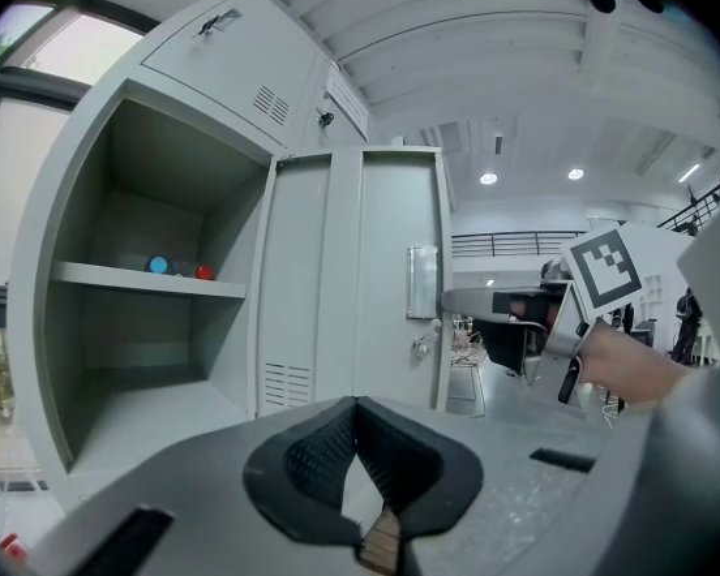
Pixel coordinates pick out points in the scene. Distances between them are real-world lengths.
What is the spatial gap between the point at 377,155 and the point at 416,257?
16.6 cm

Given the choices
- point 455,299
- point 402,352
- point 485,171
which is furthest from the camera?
point 485,171

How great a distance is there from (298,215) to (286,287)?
0.10 meters

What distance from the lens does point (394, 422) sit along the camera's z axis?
0.07 meters

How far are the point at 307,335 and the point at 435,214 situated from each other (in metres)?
0.23

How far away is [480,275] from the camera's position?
530.3 cm

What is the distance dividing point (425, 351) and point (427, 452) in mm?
170

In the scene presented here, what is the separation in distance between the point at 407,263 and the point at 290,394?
0.23m

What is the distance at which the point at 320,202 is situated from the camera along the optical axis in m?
0.26

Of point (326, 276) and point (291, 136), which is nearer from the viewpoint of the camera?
point (326, 276)

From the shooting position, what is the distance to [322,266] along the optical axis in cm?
24.3

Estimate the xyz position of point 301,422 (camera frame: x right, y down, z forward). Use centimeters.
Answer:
(-2.4, 5.6, 7.0)

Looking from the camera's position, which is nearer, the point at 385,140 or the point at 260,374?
the point at 260,374

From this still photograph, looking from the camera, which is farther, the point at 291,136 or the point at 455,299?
the point at 291,136

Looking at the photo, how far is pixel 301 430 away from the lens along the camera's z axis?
0.206 feet

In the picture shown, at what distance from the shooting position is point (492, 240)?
510.5 cm

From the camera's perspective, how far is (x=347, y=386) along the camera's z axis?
0.22 meters

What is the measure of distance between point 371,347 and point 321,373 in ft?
0.23

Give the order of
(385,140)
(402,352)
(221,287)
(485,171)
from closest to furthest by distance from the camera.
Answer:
(402,352) < (221,287) < (385,140) < (485,171)

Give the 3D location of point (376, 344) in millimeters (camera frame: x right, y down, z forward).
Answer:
(20, 68, 230)

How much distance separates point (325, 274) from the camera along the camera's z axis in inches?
9.50

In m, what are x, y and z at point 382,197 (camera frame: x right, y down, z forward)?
(0.031, -0.124, 0.257)

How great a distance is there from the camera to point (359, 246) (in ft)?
0.80
